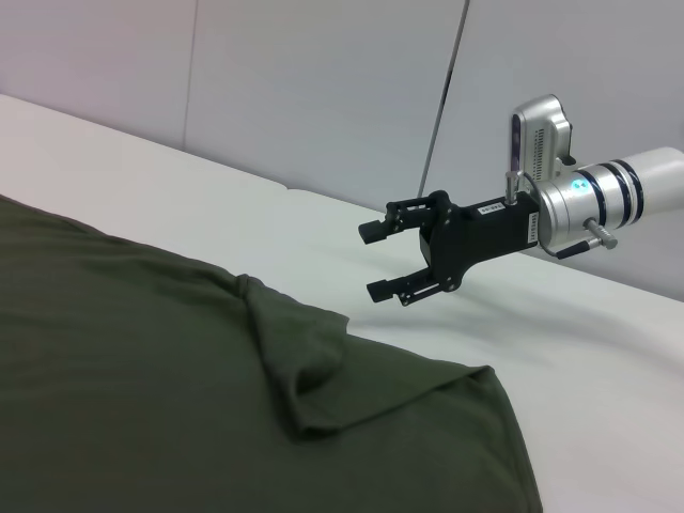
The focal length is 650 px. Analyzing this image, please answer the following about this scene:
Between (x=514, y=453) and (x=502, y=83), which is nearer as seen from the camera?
(x=514, y=453)

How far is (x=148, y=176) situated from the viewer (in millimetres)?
813

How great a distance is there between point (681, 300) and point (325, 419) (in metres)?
0.555

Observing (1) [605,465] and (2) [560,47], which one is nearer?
(1) [605,465]

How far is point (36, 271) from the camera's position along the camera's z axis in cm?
52.8

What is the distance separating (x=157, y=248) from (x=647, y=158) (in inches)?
16.94

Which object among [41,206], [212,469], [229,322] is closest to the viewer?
[212,469]

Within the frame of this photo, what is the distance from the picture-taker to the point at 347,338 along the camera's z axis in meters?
0.506

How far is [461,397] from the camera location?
1.501ft

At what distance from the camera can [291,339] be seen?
0.491 metres

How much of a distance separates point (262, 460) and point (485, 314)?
1.042ft

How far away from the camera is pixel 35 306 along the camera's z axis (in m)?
0.478

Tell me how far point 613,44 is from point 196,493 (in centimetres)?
64.5

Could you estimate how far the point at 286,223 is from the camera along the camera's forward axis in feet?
2.475

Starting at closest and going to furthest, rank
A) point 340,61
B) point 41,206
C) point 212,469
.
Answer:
point 212,469 → point 41,206 → point 340,61

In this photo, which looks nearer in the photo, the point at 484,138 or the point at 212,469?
the point at 212,469

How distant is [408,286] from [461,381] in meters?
0.098

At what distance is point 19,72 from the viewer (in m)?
0.990

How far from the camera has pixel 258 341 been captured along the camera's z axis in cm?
48.6

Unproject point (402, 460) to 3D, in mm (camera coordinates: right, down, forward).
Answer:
(40, 120, 391)

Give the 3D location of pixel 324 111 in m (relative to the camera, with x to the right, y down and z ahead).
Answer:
(-0.014, -0.195, 0.855)

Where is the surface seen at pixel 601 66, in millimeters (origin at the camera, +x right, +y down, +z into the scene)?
(296, -215, 732)

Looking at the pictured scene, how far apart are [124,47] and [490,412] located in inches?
29.07
